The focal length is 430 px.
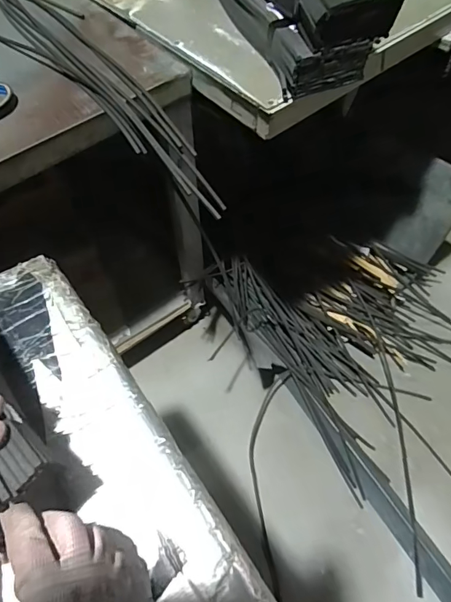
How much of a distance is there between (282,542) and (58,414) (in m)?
0.831

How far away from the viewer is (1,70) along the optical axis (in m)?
0.694

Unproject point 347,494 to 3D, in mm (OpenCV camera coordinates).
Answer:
(274, 441, 1118)

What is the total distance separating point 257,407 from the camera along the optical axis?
4.018ft

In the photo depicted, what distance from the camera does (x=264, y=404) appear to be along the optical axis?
1.228 metres

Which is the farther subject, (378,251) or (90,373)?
(378,251)

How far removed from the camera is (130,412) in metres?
0.418

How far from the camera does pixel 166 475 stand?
15.45 inches

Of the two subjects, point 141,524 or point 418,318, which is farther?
point 418,318

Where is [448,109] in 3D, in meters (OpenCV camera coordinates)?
(0.998, -0.884, 1.996)

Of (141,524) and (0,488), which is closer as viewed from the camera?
(0,488)

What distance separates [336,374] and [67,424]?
3.193ft

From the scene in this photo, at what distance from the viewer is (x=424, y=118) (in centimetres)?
203.7

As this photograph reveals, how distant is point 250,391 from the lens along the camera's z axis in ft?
4.087

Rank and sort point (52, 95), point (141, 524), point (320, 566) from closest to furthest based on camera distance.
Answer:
1. point (141, 524)
2. point (52, 95)
3. point (320, 566)

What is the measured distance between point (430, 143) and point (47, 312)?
217.7 centimetres

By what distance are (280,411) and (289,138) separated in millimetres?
1260

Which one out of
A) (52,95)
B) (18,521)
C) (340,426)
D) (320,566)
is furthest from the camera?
(340,426)

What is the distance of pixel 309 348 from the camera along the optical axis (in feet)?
4.230

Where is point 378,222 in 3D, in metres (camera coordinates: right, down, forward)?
(0.461, -0.254, 1.372)

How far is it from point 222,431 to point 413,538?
0.475 metres

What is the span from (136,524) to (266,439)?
33.35 inches

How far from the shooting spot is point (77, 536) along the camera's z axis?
0.282 meters
